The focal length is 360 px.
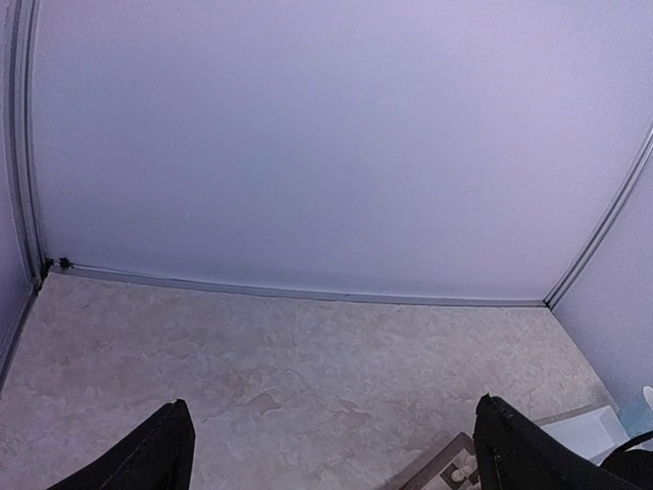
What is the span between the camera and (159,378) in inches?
15.23

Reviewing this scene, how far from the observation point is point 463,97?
47.4 centimetres

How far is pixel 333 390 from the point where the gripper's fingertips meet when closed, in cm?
39.3

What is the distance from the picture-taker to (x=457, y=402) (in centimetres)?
49.9

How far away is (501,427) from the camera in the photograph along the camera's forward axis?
3.00 inches

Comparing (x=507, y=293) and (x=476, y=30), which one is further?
(x=507, y=293)

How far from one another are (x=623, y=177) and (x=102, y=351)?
43.77 inches

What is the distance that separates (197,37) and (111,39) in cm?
10.5

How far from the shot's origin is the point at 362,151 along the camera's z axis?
1.621 ft

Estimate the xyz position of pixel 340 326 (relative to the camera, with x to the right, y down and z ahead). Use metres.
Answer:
(0.020, 0.129, 0.566)

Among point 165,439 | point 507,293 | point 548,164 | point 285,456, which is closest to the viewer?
point 165,439

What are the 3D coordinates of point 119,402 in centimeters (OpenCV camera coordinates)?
(-23.9, 18.1, 34.0)

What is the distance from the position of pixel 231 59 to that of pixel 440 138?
0.32 meters

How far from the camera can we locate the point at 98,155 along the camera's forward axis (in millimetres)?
396

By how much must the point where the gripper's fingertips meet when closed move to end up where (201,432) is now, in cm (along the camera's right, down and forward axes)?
(-14.3, 15.9, 25.7)

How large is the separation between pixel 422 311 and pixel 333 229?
25.1 centimetres

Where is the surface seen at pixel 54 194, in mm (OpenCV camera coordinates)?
(-386, -72, 405)

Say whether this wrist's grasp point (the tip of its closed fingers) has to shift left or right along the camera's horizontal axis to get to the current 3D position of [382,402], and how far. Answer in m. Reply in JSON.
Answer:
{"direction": "right", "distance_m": 0.074}

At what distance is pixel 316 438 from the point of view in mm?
392

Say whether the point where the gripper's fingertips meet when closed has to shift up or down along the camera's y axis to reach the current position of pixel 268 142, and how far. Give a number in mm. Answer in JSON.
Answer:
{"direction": "up", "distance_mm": 185}

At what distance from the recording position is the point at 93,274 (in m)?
0.48

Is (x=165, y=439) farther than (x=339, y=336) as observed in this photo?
No

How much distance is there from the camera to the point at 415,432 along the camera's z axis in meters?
0.44

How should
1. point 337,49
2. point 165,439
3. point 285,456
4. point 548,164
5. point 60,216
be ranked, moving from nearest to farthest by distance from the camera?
1. point 165,439
2. point 285,456
3. point 337,49
4. point 60,216
5. point 548,164

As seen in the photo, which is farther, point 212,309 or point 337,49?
point 212,309

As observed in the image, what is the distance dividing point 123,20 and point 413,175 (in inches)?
17.89

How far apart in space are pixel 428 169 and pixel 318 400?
1.225ft
